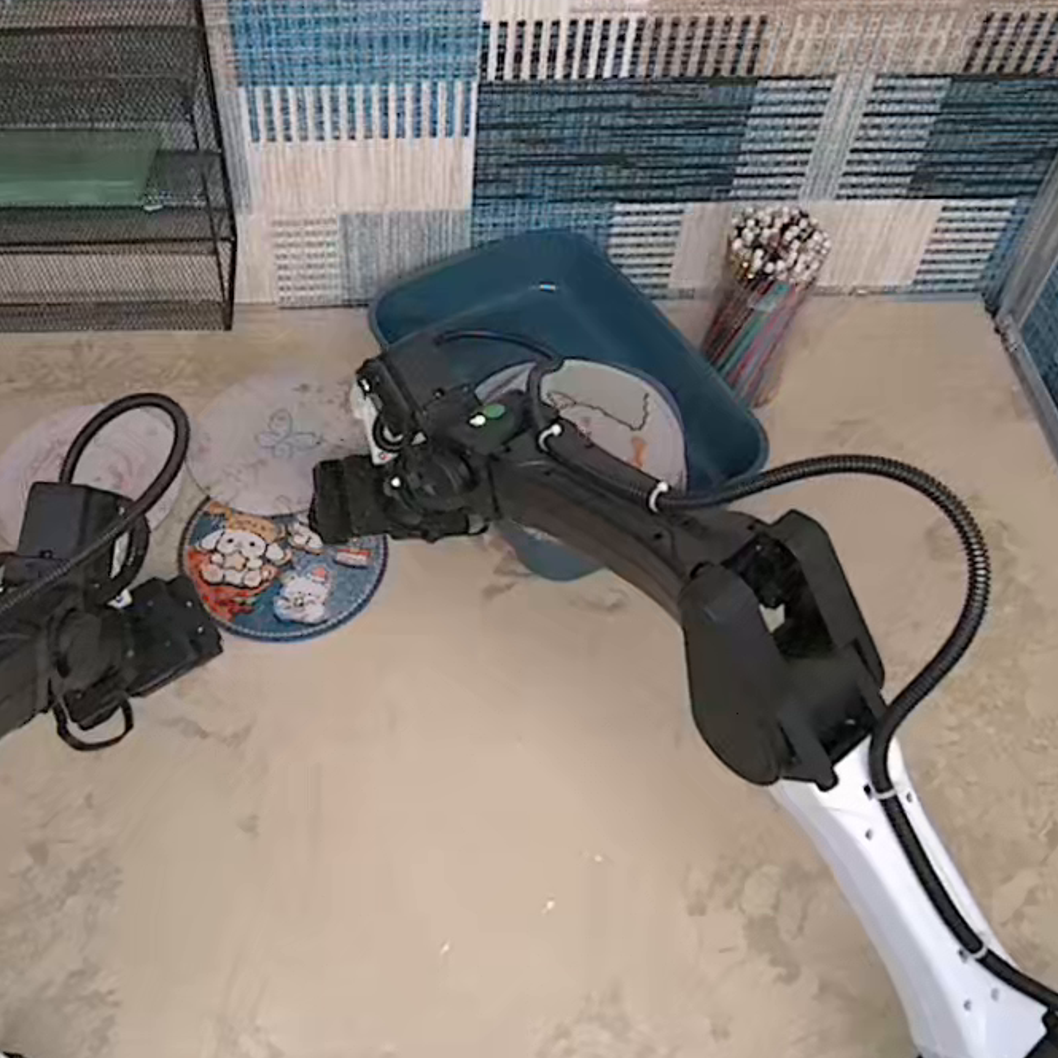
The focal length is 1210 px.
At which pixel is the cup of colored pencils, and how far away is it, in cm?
(777, 250), 102.7 cm
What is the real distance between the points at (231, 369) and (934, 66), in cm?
70.1
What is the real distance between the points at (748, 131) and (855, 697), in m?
0.63
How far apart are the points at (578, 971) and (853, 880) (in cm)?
25.2
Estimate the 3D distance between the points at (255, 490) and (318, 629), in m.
0.15
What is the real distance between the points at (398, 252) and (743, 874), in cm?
65.7
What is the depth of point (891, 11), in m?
1.03
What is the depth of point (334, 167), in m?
1.15
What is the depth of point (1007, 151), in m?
1.14
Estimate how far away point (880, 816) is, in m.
0.65
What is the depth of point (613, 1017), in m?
0.82
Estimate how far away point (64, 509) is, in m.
0.75
